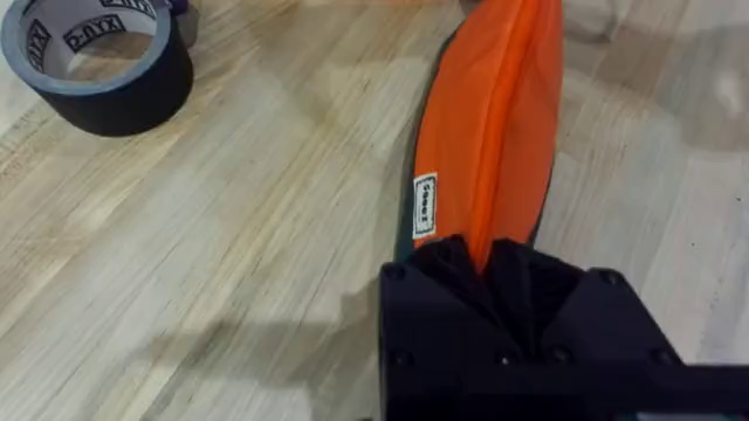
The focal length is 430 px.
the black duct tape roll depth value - 26.6 centimetres
